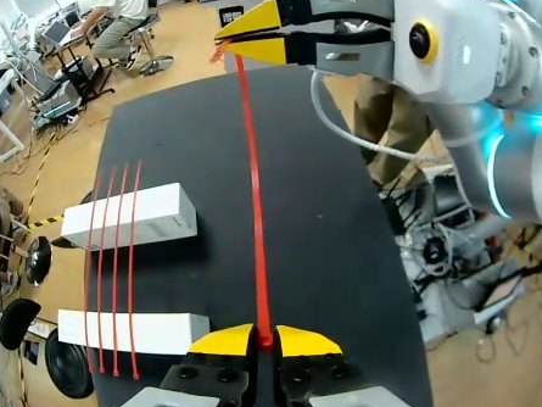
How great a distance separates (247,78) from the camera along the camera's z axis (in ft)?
2.422

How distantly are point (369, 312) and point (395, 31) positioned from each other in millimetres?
448

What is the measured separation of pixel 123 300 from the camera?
44.1 centimetres

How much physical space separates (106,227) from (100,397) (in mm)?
375

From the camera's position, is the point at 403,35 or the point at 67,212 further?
the point at 67,212

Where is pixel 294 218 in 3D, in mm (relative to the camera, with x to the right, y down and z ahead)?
(47, 31, 519)

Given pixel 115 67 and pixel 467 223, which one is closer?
pixel 467 223

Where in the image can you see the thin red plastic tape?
[252,184]

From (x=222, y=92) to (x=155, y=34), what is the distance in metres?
2.991

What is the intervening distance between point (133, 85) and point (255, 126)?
214.1 centimetres

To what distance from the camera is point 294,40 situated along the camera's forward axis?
150 millimetres

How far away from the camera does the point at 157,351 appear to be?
305 mm

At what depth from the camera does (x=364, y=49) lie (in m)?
0.151

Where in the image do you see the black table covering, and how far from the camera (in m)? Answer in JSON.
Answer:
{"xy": [342, 245], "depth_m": 0.490}

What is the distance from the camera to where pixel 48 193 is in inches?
60.75

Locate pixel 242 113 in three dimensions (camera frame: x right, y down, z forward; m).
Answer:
(-0.074, -0.241, 0.661)

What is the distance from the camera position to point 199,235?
0.506 metres

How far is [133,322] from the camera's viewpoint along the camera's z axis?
324 millimetres

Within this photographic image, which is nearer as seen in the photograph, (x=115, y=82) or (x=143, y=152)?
(x=143, y=152)
